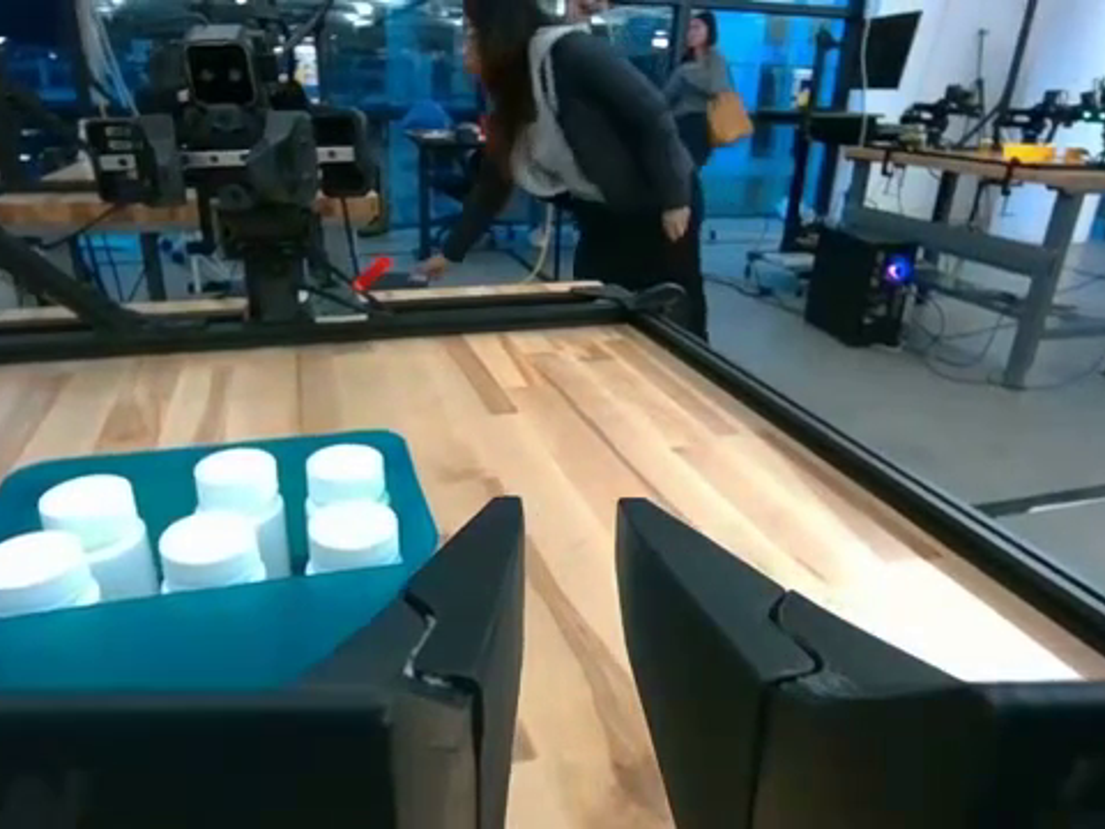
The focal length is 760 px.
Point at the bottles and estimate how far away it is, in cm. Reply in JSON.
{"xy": [208, 530], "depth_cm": 28.9}
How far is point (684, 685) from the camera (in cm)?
8.0
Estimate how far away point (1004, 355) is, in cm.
328.1
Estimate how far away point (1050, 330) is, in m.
3.02
